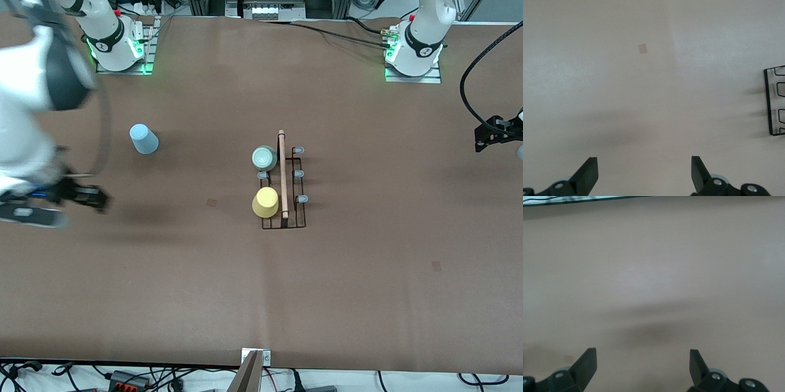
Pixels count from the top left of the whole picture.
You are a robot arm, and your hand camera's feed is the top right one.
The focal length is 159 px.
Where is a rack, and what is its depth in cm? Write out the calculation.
Pixel: (772, 102)
Edges: (774, 67), (774, 135)
Apparent size = 135 - 67 = 68 px
Physical size ~ 22.9 cm
Distance = focal length * physical size / apparent size = 159 * 22.9 / 68 = 53.5 cm
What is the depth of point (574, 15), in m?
0.501
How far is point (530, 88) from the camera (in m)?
0.534
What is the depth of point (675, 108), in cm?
53.1
